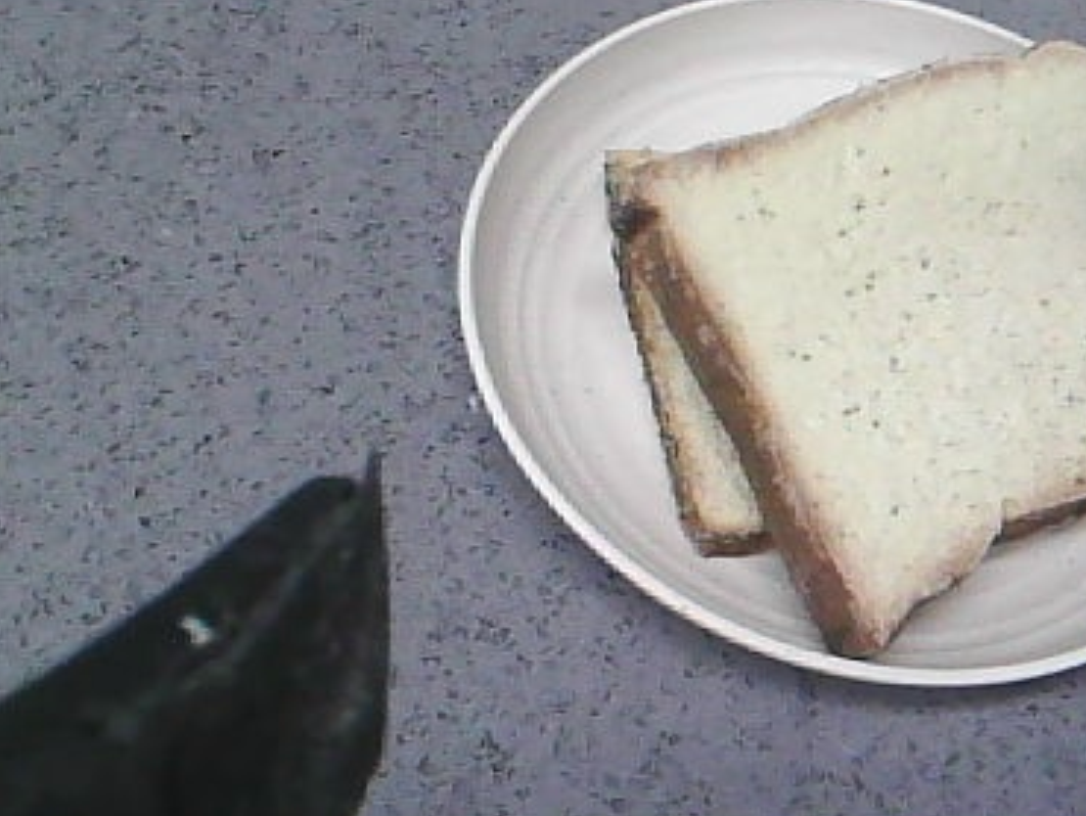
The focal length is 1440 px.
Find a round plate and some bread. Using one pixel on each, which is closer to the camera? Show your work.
Round plate: at (711, 68), depth ≈ 39.6 cm
Bread: at (961, 292), depth ≈ 32.7 cm
Compare the depths: 32.7 < 39.6
Answer: bread
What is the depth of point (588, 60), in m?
0.370
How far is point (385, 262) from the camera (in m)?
0.355
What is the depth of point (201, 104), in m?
0.376
